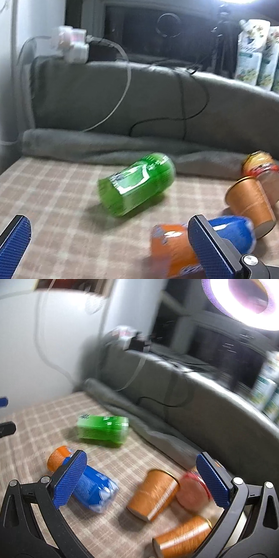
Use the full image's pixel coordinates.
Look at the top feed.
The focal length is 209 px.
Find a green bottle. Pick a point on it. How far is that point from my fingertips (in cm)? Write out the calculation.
Where the fingertips would meet: pixel (109, 213), depth ≈ 13.1 cm
Green bottle: pixel (136, 185), depth ≈ 28.5 cm
Forward = object depth - fingertip depth = 28.5 - 13.1 = 15.4 cm
Right of the fingertips ≈ 3.8 cm
Down from the fingertips ≈ 0.1 cm
Distance = √(forward² + right² + down²) = √(15.4² + 3.8² + 0.1²) = 15.9 cm
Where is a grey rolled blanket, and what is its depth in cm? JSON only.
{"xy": [113, 144], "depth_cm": 42.1}
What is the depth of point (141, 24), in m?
0.99
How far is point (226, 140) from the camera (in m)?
0.41
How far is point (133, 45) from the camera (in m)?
1.06
